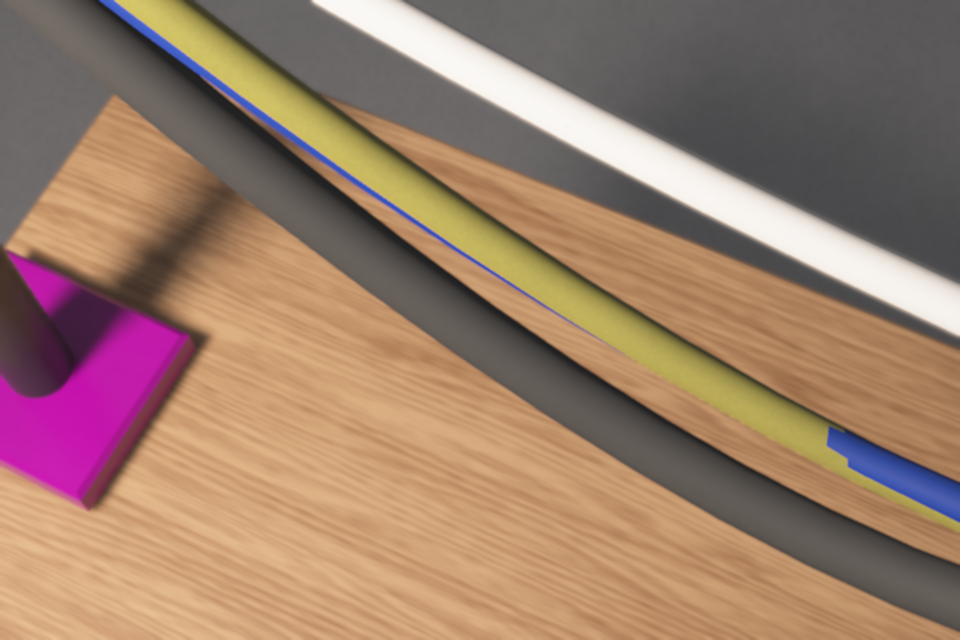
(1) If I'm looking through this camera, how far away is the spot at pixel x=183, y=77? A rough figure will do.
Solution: roughly 240mm
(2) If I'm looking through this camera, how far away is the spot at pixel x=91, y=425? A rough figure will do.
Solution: roughly 457mm
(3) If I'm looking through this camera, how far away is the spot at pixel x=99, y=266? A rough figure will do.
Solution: roughly 500mm
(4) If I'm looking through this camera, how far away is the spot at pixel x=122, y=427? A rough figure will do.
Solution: roughly 457mm
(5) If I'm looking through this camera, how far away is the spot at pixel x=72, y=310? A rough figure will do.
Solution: roughly 475mm
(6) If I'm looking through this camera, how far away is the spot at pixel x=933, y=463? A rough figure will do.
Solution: roughly 463mm
